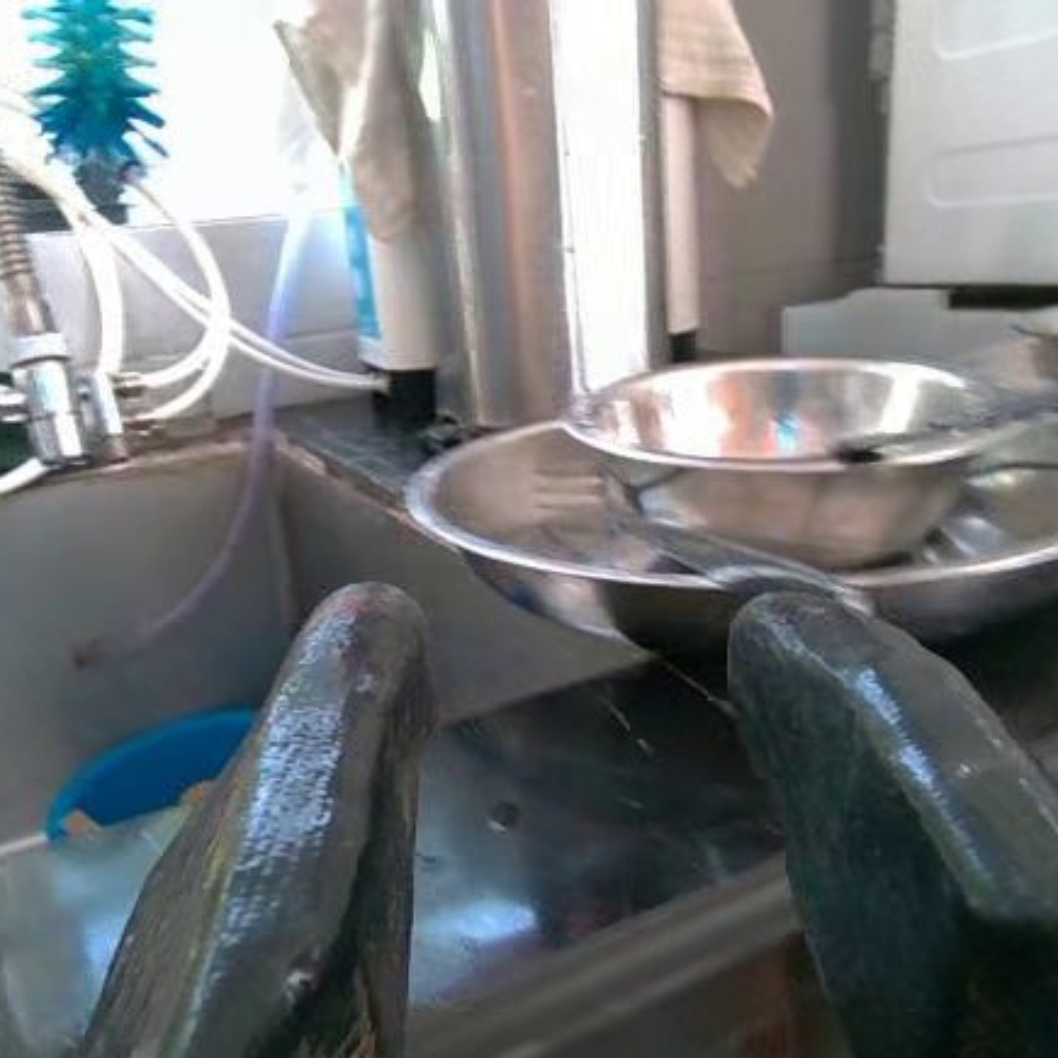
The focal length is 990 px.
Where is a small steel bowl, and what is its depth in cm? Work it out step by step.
Pixel: (752, 475)
Opposite edges: (607, 456), (967, 468)
Size in the image = sqrt((967 - 607)^2 + (468 - 456)^2) = 360 px
True size: about 8.8 cm
Distance = focal length * true size / size in the image = 990 * 8.8 / 360 = 24.2 cm
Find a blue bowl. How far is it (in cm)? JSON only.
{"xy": [142, 777], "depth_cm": 58.6}
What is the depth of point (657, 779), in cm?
18.9
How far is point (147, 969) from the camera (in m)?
0.06
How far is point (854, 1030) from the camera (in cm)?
7.5
